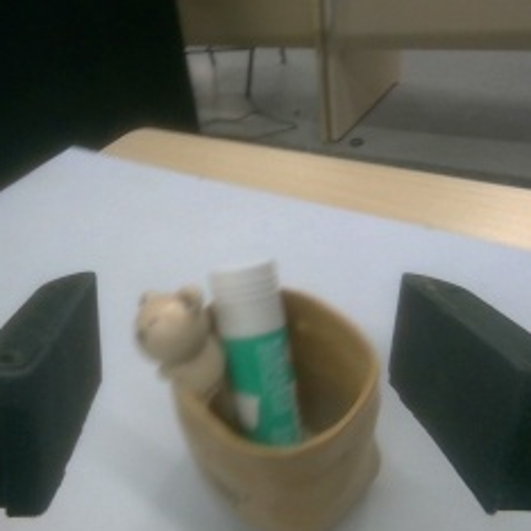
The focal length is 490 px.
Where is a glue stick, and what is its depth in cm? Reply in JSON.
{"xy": [246, 298], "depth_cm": 17.7}
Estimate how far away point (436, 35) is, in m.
1.33
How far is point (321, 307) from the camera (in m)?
0.19
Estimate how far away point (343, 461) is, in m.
0.17
